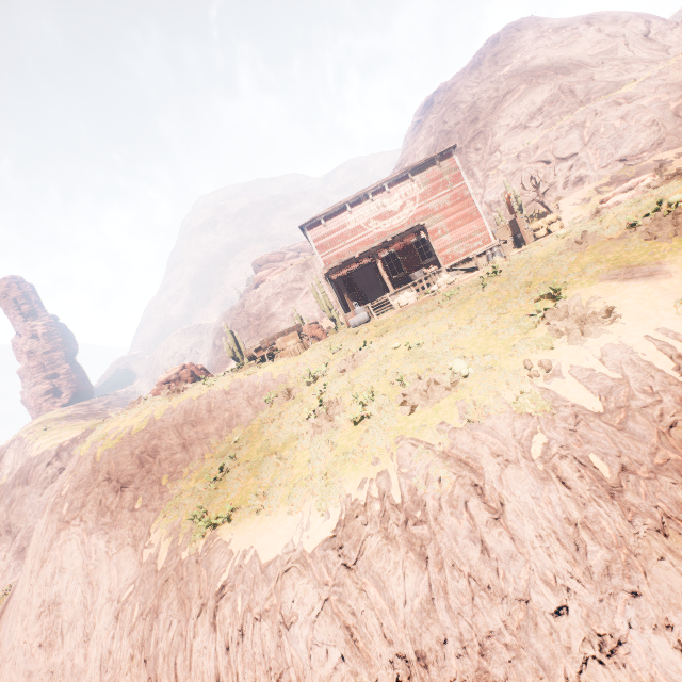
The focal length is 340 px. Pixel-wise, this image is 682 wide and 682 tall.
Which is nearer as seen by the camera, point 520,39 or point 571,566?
point 571,566

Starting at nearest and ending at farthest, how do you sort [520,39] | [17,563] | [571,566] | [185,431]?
[571,566] → [185,431] → [17,563] → [520,39]

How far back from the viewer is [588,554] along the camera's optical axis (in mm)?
4676

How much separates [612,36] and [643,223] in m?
52.9

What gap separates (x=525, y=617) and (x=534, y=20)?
75.9 m

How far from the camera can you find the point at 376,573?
18.4 feet

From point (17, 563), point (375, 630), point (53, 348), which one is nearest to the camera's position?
point (375, 630)

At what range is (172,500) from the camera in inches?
435

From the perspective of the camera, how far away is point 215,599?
270 inches

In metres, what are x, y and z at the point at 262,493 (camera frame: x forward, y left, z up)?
(8.57, 1.97, -3.84)

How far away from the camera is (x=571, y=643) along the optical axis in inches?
173

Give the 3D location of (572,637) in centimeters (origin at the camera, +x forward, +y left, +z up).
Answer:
(441, -300, -384)

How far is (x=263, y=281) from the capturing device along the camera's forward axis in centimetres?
6194

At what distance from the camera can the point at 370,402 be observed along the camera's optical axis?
9281 millimetres

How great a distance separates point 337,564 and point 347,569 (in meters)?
0.22

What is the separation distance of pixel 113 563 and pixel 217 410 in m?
6.05

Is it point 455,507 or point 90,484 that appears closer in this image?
point 455,507

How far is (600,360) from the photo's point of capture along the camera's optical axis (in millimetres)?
6238

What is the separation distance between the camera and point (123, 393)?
71125mm

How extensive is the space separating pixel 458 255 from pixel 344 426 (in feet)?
52.0

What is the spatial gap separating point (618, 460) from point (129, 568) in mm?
12090

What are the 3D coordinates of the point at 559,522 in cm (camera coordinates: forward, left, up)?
(496, -319, -265)

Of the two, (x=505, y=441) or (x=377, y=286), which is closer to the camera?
(x=505, y=441)
